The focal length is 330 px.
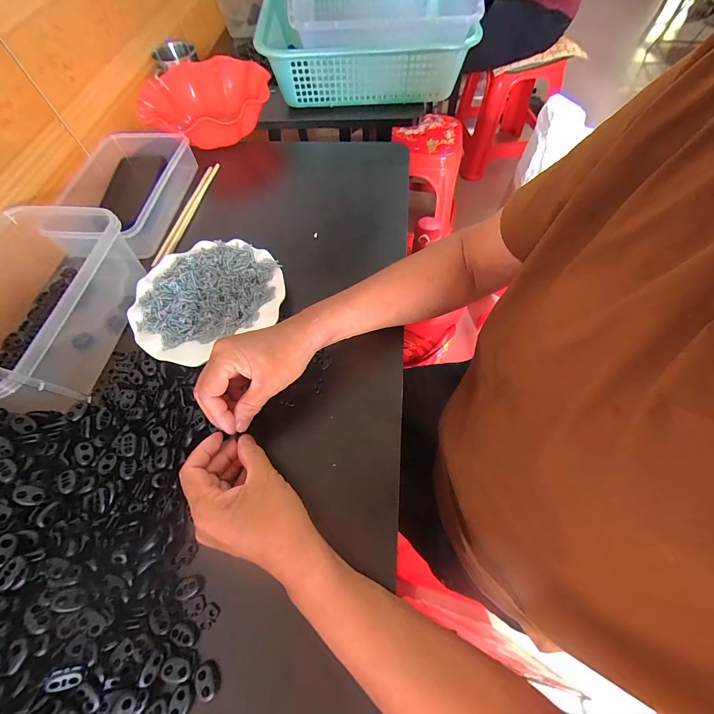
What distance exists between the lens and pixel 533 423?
0.820 feet

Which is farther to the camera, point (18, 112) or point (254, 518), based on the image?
point (18, 112)

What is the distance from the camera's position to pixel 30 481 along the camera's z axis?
0.277 metres

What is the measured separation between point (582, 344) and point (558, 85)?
2051 mm

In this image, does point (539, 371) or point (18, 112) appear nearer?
point (539, 371)

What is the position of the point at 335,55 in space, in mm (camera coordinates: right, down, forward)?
(-36, -503, 553)

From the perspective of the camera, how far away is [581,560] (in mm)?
187

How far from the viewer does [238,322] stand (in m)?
0.405

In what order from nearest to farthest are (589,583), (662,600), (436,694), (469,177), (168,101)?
(662,600)
(589,583)
(436,694)
(168,101)
(469,177)

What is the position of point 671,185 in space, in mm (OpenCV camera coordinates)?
(176, -95, 185)

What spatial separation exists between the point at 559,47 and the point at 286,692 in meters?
1.954

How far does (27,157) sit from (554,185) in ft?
2.098

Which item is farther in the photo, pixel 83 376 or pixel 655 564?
pixel 83 376

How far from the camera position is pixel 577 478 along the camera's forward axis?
0.644 feet

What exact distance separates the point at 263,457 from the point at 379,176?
1.592ft

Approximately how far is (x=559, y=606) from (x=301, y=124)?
789 mm

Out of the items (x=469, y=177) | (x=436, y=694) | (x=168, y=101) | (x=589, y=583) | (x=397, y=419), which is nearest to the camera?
(x=589, y=583)

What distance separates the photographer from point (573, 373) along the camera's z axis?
0.218 metres

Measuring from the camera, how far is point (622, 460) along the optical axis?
0.565 ft

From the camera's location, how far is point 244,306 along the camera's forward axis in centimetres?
41.1

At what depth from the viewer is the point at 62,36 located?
0.496 m

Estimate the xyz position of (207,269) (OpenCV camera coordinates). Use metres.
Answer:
(-0.191, -0.112, 0.423)

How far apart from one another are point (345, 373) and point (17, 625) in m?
0.315
